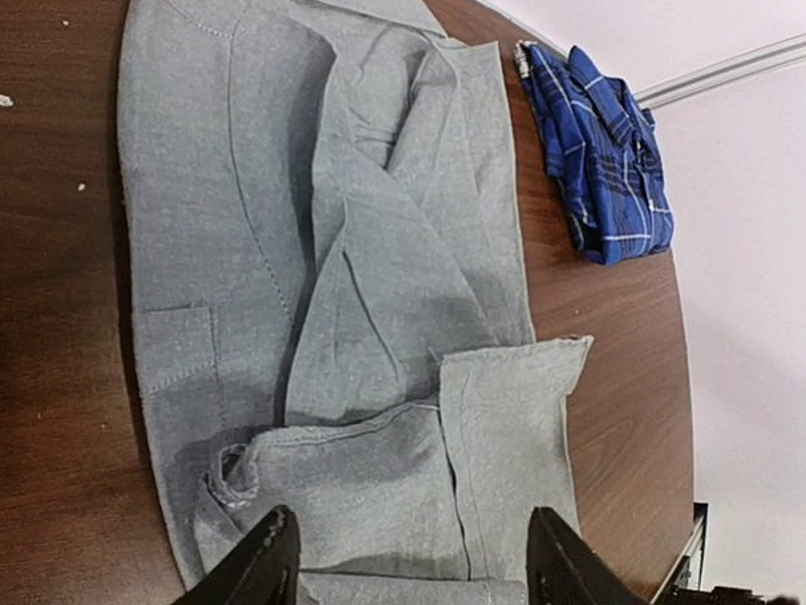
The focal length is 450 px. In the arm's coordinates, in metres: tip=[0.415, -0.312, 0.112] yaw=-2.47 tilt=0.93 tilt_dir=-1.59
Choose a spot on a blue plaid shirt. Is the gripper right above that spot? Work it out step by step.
Blue plaid shirt: pixel (602, 156)
Where the gripper would land: (282, 483)
Error right in the image ≈ 0.283 m
Error up in the image ≈ 0.247 m
Image right, in the arm's axes = (cos(yaw), sin(yaw)) = (cos(-2.47), sin(-2.47)) = (-0.783, -0.622)
Image up, in the arm's axes = (-sin(yaw), cos(yaw)) = (0.622, -0.783)
Move = error right · image right + error up · image up = 0.283 · (-0.783, -0.622) + 0.247 · (0.622, -0.783) = (-0.068, -0.369) m
Goal = tip + move = (0.415, -0.312) + (-0.068, -0.369) = (0.347, -0.681) m
Length of the move = √((-0.068)² + (-0.369)²) = 0.375 m
Lined up (within 0.02 m)? 0.375 ≥ 0.02, so no
